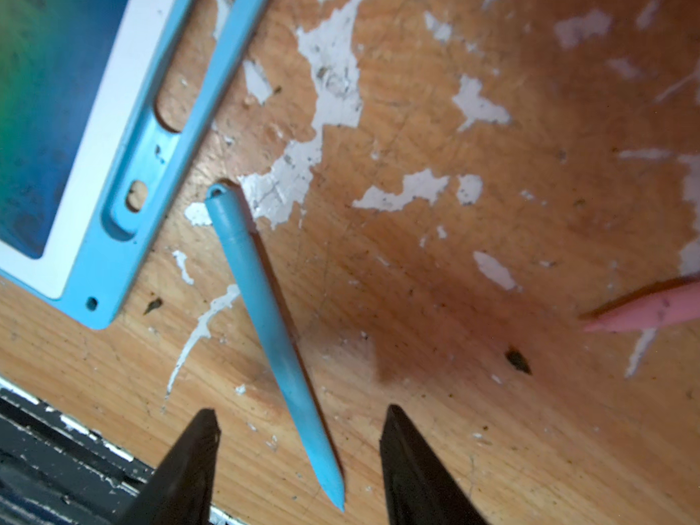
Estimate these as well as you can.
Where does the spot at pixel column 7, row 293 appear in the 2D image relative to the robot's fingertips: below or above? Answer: Above
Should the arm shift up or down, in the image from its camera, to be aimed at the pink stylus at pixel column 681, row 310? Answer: Up
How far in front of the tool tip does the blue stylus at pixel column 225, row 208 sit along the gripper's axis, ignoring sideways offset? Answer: 0.7in
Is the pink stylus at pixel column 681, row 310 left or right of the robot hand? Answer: Right
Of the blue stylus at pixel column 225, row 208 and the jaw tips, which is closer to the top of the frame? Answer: The blue stylus at pixel column 225, row 208
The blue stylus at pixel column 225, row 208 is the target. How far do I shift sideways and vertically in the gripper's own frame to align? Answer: Left by 0.8in, up by 2.1in
